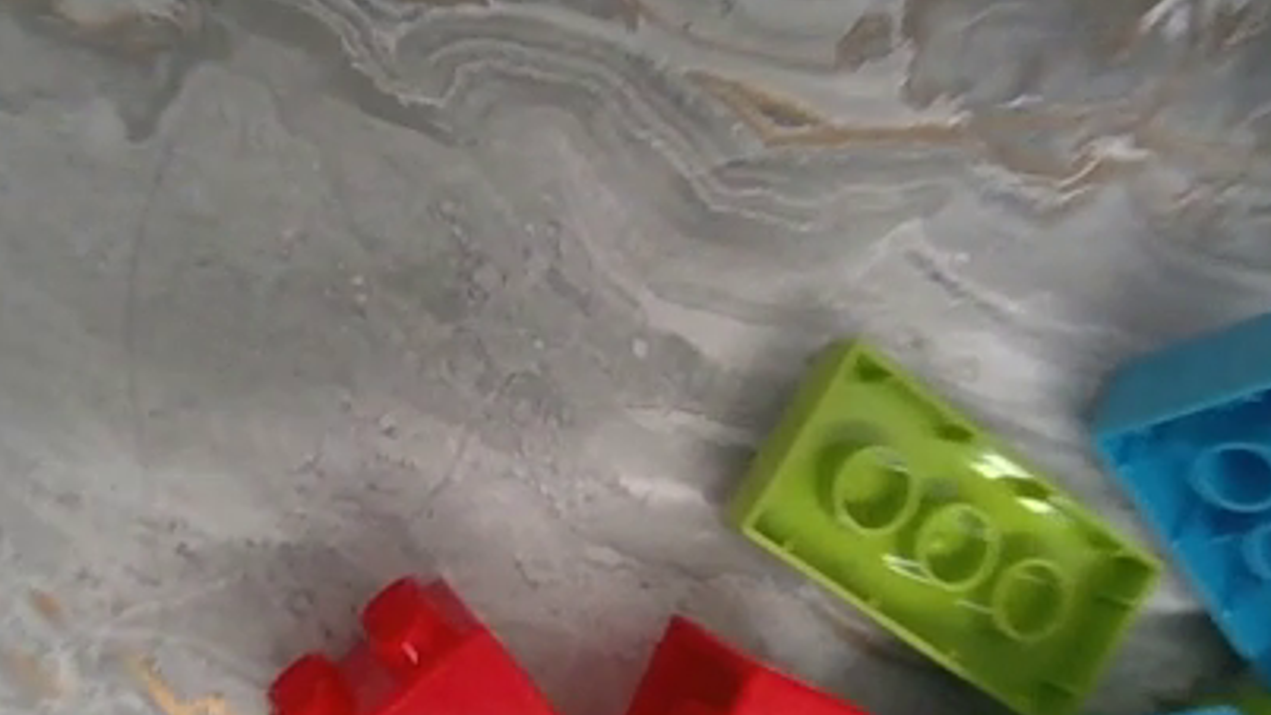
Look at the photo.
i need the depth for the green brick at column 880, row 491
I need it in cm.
18.2 centimetres.
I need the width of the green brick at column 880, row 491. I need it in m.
0.032 metres.
